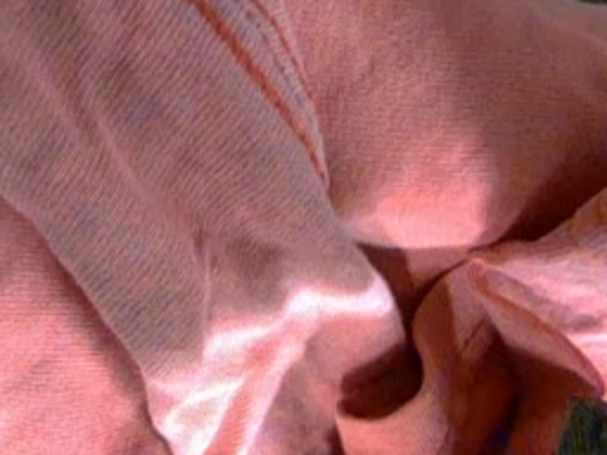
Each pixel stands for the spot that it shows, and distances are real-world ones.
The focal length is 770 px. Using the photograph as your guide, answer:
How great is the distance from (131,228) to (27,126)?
1.6cm

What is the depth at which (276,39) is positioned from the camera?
90 millimetres

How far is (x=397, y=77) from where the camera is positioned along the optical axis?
0.345ft

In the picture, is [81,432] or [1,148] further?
[81,432]

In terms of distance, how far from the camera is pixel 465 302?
0.418 feet

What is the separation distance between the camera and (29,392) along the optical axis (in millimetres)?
97

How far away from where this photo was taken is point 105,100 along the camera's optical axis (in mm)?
82

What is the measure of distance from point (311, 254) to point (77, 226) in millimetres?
29

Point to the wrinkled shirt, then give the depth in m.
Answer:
(138, 216), 0.086 m

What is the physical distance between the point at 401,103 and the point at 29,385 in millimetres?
61

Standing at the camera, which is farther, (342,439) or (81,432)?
(342,439)

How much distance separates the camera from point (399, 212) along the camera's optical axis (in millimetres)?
110

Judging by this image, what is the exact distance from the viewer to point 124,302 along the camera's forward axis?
8.9 cm

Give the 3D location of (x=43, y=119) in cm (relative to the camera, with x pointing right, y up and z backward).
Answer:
(-2.8, 1.2, -7.9)

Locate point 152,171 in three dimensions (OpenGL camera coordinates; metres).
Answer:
(-0.017, 0.006, -0.086)

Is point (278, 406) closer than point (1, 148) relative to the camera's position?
No

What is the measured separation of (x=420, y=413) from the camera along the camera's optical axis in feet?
0.418

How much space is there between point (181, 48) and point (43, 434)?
0.054 m
